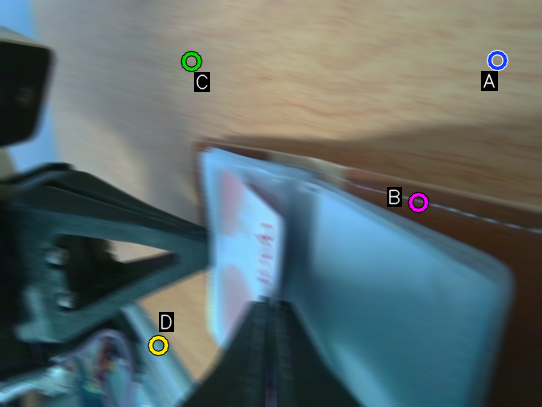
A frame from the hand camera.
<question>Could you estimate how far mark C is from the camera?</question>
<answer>15.3 cm</answer>
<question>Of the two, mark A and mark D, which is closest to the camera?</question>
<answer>mark A</answer>
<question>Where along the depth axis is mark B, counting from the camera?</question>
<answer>8.2 cm</answer>
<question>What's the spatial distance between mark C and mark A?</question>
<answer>12.6 cm</answer>
